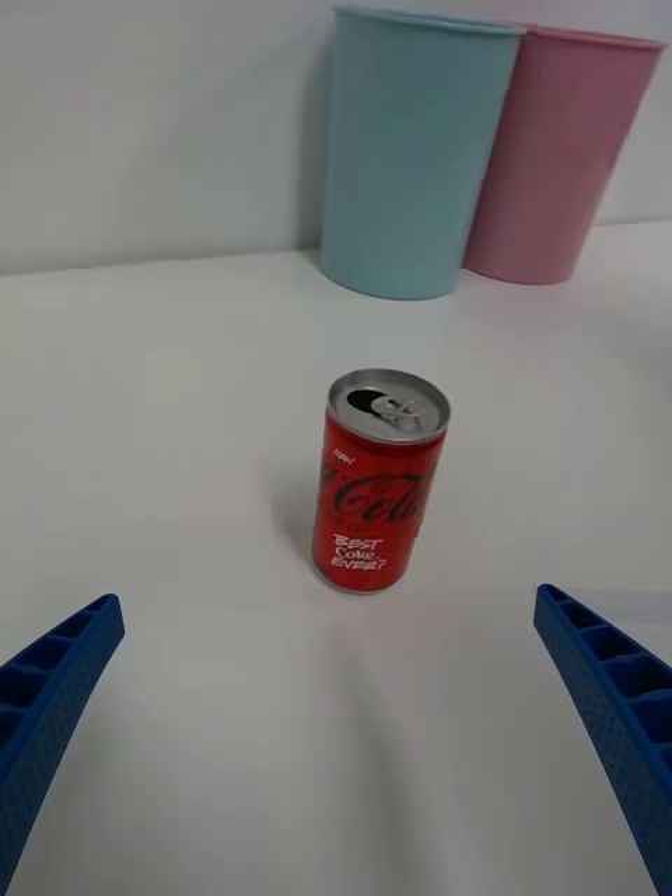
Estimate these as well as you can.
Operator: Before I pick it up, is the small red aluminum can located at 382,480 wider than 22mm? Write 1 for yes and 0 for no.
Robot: 1
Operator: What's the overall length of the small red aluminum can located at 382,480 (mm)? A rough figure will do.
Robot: 107
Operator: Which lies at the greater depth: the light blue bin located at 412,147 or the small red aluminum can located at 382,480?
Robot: light blue bin
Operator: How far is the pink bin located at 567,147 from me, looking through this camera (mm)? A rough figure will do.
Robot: 525
